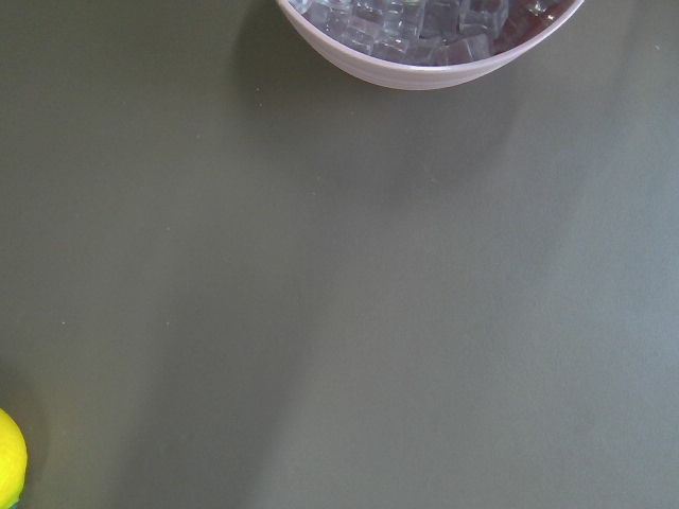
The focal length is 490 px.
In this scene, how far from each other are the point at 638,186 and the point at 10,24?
45.5 centimetres

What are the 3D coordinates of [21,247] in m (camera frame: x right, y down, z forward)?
(-0.217, -0.004, 0.333)

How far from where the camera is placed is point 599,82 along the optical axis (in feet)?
1.126

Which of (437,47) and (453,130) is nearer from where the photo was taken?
(437,47)

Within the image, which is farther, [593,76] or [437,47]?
[593,76]

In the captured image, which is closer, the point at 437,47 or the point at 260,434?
the point at 437,47

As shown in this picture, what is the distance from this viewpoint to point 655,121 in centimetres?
34.1

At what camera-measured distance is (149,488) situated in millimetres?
321

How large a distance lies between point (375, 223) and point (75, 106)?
0.223 meters

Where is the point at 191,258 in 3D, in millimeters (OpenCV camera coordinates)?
(-101, 4, 333)

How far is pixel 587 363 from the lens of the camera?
327 millimetres

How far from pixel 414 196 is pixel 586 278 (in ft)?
0.422

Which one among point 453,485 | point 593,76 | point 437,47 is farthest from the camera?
point 593,76

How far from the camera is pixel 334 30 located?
0.954 ft

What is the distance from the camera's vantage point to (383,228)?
0.335 metres

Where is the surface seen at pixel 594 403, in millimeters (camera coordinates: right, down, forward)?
(168, 100, 325)

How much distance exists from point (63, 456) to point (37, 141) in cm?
21.4

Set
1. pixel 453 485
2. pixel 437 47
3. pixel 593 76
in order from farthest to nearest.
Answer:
1. pixel 593 76
2. pixel 453 485
3. pixel 437 47

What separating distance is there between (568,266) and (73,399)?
343 millimetres

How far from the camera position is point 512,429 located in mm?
324

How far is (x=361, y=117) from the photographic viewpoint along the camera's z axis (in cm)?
34.1

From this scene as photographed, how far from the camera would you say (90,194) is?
33.6 cm

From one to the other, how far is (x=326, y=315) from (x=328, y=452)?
0.089 meters
